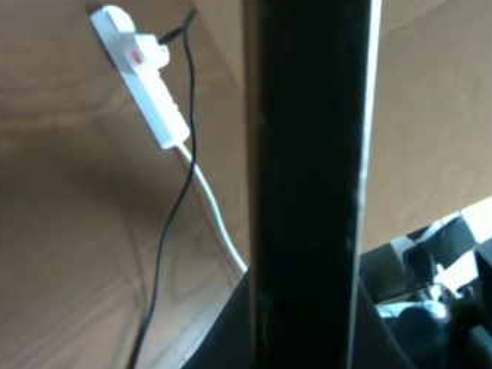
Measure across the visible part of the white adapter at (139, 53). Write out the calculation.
True size ≈ 20.2 cm
Opposite edges: (113, 6), (186, 137)
Size in pixels = √((186 − 113)² + (137 − 6)²) = 150 px
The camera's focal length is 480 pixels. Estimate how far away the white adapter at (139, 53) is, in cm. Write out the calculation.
Depth = focal length × true size ÷ size in pixels = 480 × 20.2 ÷ 150 = 64.6 cm
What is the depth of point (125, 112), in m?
0.61
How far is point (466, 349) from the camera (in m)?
0.19
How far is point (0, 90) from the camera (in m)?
0.43
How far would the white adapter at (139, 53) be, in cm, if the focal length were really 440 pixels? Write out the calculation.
Depth = focal length × true size ÷ size in pixels = 440 × 20.2 ÷ 150 = 59.3 cm
